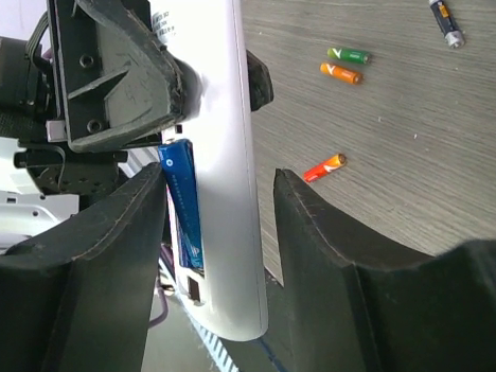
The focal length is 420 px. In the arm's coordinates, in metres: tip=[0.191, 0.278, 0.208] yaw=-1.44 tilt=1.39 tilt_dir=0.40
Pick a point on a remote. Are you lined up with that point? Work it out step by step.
Remote: at (217, 104)
Where the gripper would land if lowered vertically: (486, 220)
Offset right in the picture ≈ 0.023 m (measured parallel to the ground, though from here the point appears left of the landing spot)
Offset up in the picture ≈ 0.015 m
Picture right, in the arm's axes = (cos(yaw), sin(yaw)) = (cos(-1.44), sin(-1.44)) = (0.130, -0.991)
Picture up, in the arm's axes = (-sin(yaw), cos(yaw)) = (0.991, 0.130)
Move = offset right · picture right + offset up · picture up = 0.023 · (0.130, -0.991) + 0.015 · (0.991, 0.130) = (0.018, -0.021) m
New position = tip + move = (0.191, 0.278) + (0.018, -0.021) = (0.209, 0.257) m
Length of the move = √(0.018² + (-0.021)²) = 0.028 m
Lined up (within 0.02 m)? 0.028 ≥ 0.02, so no
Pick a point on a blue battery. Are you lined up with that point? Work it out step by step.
Blue battery: at (180, 199)
Where the gripper would land if lowered vertically: (486, 220)
Offset right in the picture ≈ 0.001 m
Offset up in the picture ≈ -0.011 m (measured parallel to the ground, though from here the point appears above the landing spot)
Picture right, in the arm's axes = (cos(yaw), sin(yaw)) = (cos(-1.44), sin(-1.44)) = (0.130, -0.991)
Picture up, in the arm's axes = (-sin(yaw), cos(yaw)) = (0.991, 0.130)
Move = offset right · picture right + offset up · picture up = 0.001 · (0.130, -0.991) + (-0.011) · (0.991, 0.130) = (-0.011, -0.002) m
New position = tip + move = (0.191, 0.278) + (-0.011, -0.002) = (0.180, 0.276) m
Length of the move = √((-0.011)² + (-0.002)²) = 0.011 m
Lined up (within 0.02 m)? 0.011 < 0.02, so yes
